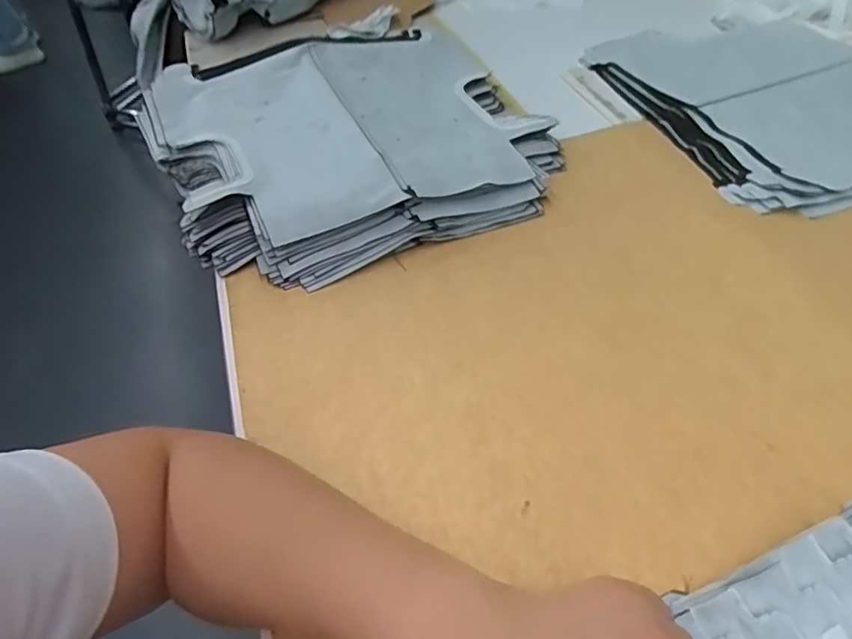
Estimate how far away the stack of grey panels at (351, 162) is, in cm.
57.8
